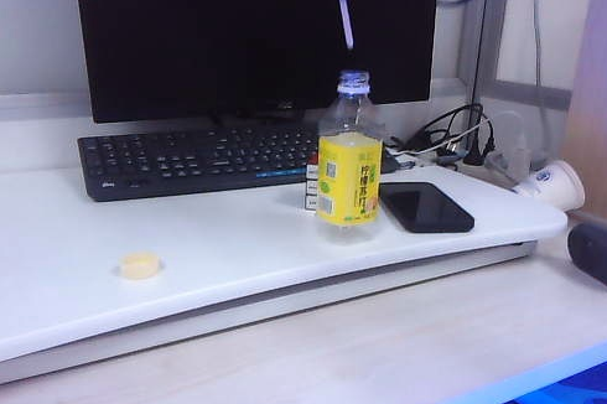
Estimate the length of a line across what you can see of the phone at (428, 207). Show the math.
Physical size ~ 9.0 cm
Endpoints: (387, 207), (461, 207)
Size in the image = 461 - 387 = 74 px
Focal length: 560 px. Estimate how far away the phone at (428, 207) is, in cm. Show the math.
Distance = focal length * physical size / size in the image = 560 * 9.0 / 74 = 68.1 cm
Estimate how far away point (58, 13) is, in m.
0.792
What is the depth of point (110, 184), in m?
0.708
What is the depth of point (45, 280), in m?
0.500
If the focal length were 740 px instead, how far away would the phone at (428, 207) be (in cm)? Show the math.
Distance = focal length * physical size / size in the image = 740 * 9.0 / 74 = 90.0 cm
